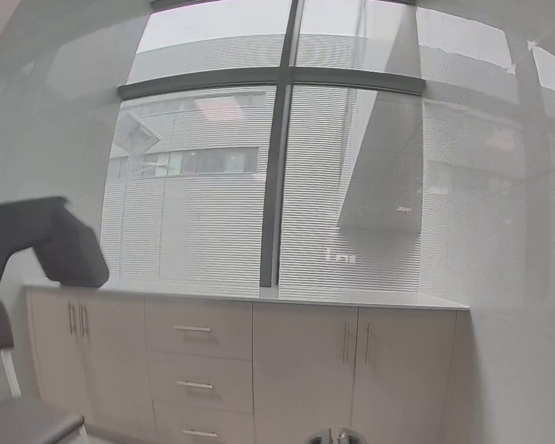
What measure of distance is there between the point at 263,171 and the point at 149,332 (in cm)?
98.9

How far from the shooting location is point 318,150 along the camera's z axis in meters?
1.509

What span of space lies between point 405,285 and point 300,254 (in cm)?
58.1

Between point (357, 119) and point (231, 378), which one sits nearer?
point (231, 378)

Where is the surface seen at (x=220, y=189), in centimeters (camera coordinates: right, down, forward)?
(-32.1, -18.8, 158.4)

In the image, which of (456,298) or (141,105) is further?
(141,105)

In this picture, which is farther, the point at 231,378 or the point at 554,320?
the point at 231,378

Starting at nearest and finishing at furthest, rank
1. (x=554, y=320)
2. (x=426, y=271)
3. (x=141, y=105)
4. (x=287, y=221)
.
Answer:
1. (x=554, y=320)
2. (x=426, y=271)
3. (x=287, y=221)
4. (x=141, y=105)

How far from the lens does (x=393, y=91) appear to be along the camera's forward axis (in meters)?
1.508

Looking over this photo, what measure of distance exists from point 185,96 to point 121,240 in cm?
97.0

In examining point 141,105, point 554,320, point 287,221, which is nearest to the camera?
point 554,320

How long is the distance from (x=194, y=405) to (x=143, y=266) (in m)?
0.933

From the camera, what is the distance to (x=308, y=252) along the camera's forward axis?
4.660 feet

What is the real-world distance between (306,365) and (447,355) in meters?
0.531

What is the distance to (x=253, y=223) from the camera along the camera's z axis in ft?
5.001

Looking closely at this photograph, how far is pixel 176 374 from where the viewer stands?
3.127 ft

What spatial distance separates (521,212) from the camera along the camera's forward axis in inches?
22.86

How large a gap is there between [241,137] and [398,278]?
117.5cm

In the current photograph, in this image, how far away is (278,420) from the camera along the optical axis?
2.821 feet

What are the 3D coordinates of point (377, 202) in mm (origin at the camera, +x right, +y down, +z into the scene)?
(520, -116, 1408)

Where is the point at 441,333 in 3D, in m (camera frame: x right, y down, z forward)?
(0.583, 0.380, 0.810)

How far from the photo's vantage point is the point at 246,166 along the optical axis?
157.7 centimetres

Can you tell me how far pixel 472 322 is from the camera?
0.752 metres
